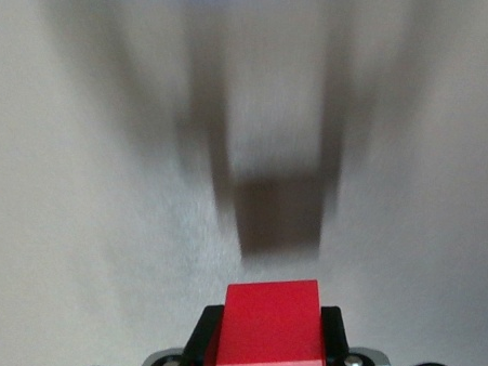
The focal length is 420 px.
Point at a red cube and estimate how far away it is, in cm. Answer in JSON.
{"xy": [269, 363], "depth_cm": 12.9}
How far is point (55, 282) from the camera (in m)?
0.192
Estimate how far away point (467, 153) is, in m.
0.181
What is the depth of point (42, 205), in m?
0.170
